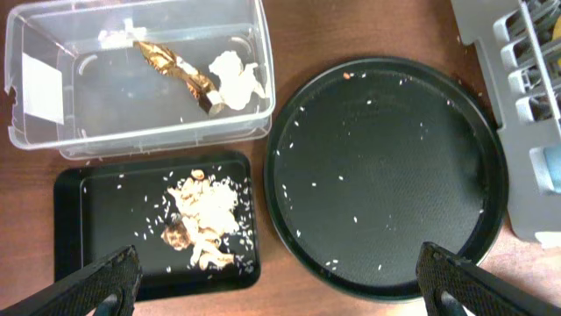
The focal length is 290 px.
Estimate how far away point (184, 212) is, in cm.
41.5
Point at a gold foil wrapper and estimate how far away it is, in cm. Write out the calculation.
Pixel: (166, 61)
Opposite edges: (143, 41), (223, 108)
Apparent size = √((223 - 143)² + (108 - 41)²) = 104 px
True size ≈ 15.2 cm
Depth = focal length × true size / apparent size = 290 × 15.2 / 104 = 42.4 cm
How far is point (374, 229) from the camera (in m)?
0.425
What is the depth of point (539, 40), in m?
0.390
